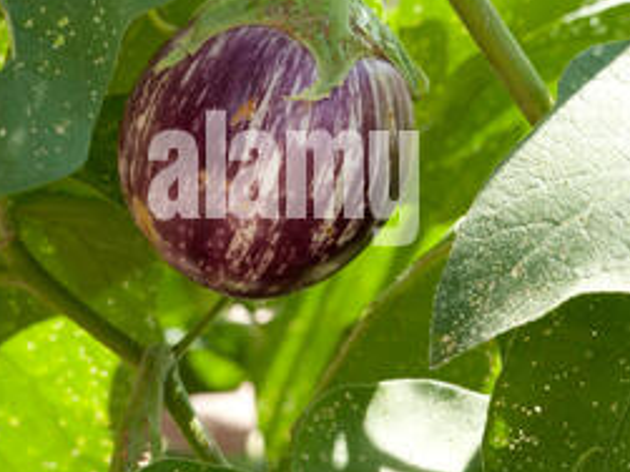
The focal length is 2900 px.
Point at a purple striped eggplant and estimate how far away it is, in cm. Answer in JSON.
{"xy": [262, 161], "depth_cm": 70.5}
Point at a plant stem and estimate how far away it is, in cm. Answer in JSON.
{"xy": [58, 289], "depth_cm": 85.9}
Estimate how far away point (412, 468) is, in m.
0.803
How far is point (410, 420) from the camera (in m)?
0.801
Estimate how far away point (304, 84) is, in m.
0.712
